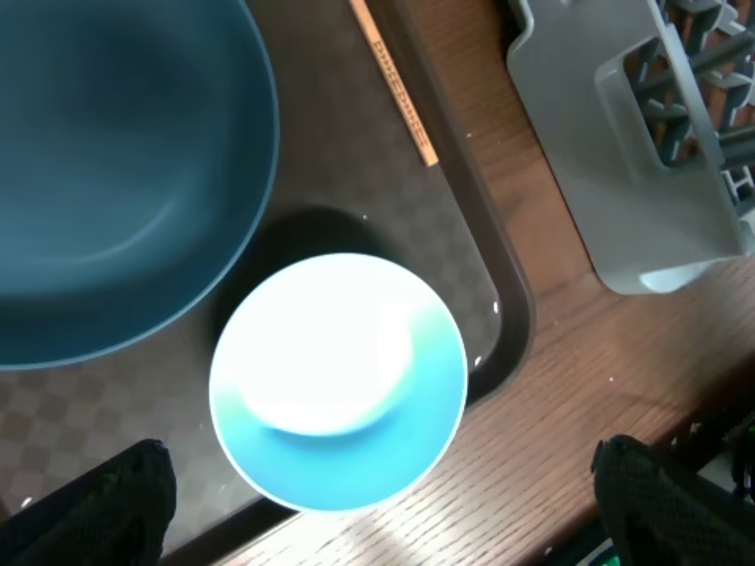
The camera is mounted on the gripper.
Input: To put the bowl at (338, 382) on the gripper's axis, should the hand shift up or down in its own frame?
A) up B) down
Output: B) down
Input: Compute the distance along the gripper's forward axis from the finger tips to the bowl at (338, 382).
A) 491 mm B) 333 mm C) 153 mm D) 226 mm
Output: C) 153 mm
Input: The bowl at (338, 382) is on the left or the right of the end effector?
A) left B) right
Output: A) left
